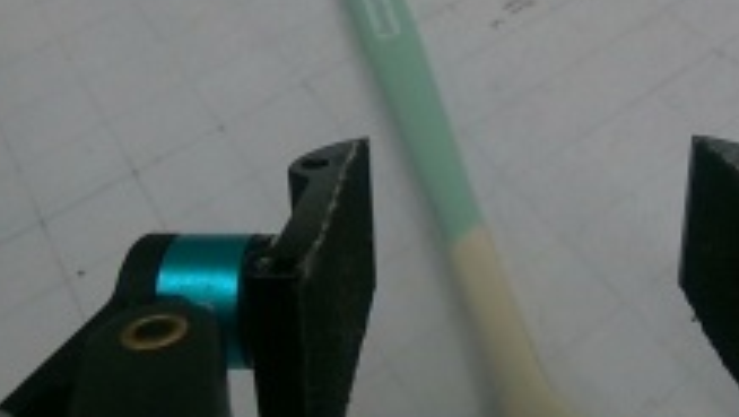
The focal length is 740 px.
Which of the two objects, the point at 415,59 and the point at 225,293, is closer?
the point at 225,293

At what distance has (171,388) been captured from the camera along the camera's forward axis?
6.4cm

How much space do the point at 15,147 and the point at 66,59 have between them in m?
0.031

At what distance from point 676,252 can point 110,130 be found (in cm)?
14.3

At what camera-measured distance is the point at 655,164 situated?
170mm

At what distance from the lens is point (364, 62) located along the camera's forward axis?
20.0 centimetres

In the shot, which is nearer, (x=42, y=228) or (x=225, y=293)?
(x=225, y=293)

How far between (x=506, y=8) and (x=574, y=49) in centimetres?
2.4

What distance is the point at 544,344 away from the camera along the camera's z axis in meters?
0.150

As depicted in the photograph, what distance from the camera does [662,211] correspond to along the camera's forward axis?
16.3 centimetres

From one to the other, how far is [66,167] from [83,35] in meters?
0.048

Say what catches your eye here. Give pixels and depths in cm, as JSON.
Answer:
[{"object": "pastry brush", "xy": [466, 272], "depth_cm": 16.1}]

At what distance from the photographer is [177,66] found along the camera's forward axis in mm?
208

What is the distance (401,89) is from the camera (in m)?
0.192

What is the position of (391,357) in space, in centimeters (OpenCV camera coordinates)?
(0.5, 3.0, 15.4)

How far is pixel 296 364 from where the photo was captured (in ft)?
0.241

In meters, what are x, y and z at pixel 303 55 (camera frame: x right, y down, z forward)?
(-0.018, -0.042, 0.204)

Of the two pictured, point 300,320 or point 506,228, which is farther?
point 506,228
